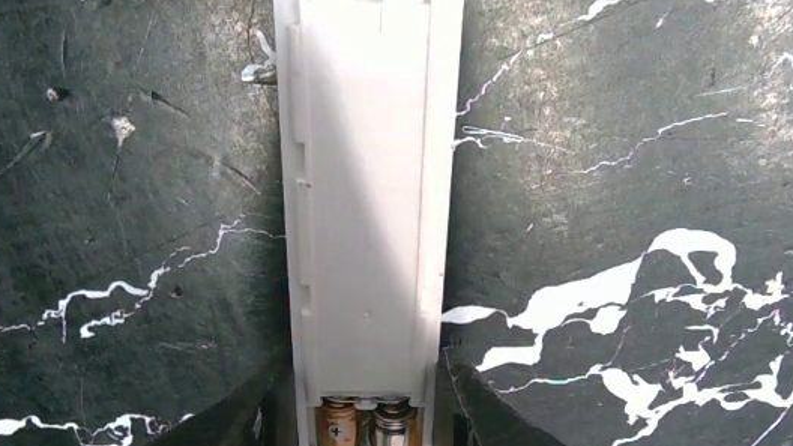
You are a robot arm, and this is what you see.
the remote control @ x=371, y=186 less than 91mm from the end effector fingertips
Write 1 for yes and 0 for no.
1

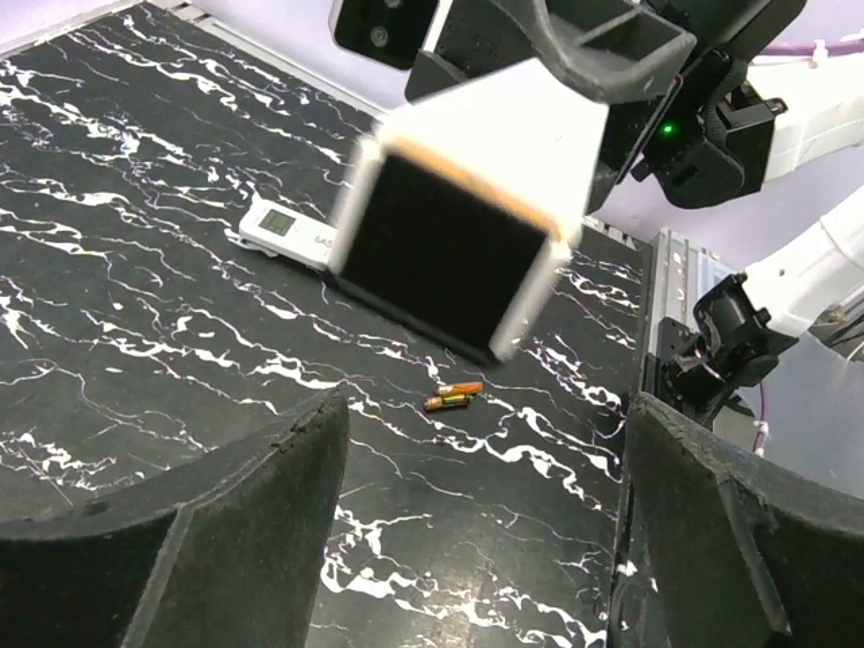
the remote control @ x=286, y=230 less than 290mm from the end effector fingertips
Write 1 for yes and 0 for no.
0

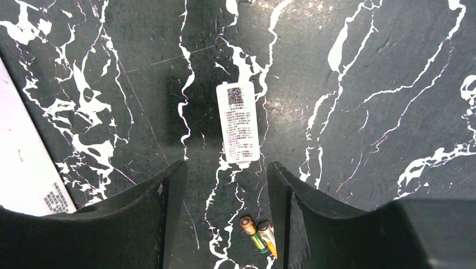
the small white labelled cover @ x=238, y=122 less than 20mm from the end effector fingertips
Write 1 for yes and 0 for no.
0

